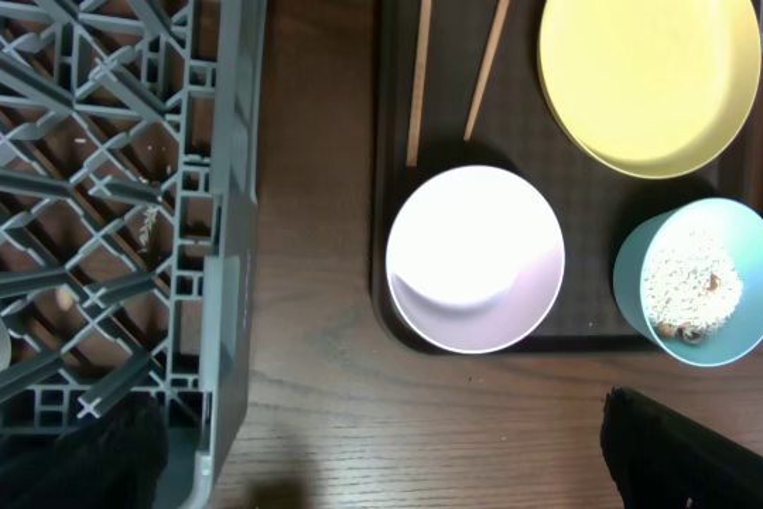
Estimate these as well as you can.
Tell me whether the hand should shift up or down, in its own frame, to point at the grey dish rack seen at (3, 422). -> down
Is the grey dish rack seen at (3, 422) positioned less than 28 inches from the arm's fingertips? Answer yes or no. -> yes
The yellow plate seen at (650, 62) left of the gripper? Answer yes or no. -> no
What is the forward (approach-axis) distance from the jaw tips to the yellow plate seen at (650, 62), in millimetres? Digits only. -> 313
